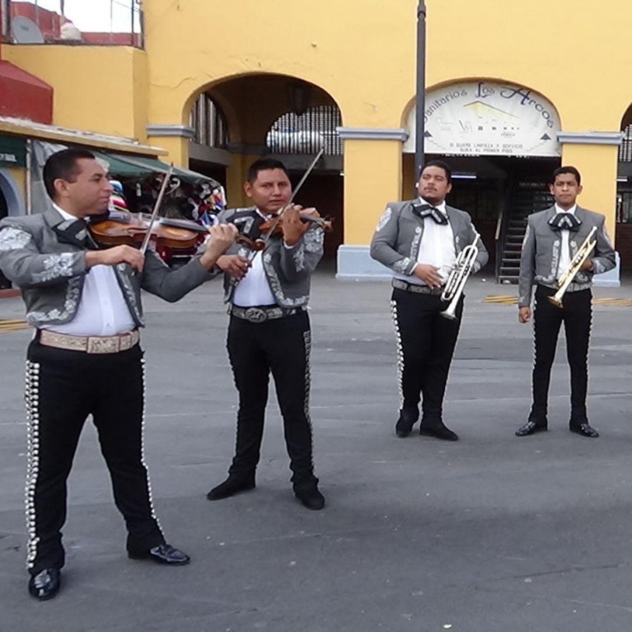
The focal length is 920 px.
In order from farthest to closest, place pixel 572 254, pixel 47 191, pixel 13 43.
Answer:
pixel 13 43
pixel 572 254
pixel 47 191

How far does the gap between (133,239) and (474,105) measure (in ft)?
52.2

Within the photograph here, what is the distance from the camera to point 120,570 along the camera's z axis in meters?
4.14

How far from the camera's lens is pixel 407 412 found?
638 centimetres

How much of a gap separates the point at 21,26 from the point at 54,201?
1593 cm

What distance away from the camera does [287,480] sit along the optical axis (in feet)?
17.7

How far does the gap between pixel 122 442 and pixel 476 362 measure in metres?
6.09

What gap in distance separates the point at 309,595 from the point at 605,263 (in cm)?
353

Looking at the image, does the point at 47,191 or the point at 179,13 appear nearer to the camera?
the point at 47,191

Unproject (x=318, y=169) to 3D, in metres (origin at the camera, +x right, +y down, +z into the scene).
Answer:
(0.07, -3.76, 23.50)

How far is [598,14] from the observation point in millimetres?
17891

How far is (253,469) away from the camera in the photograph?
516 centimetres

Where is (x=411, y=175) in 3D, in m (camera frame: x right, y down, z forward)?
(2.26, -3.32, 21.62)

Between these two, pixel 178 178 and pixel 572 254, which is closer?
pixel 572 254

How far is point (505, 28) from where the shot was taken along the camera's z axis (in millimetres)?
18062

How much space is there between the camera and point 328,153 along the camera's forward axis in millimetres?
23906

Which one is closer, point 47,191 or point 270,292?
point 47,191

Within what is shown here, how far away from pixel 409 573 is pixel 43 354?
1865 millimetres

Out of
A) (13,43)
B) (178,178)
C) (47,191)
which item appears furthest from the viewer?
(13,43)

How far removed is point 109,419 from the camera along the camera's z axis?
3.99m

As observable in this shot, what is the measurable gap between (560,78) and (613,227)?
3188 mm

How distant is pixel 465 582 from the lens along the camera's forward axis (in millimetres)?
4004

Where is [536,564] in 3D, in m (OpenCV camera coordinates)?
(1.01, 1.14, 4.20)
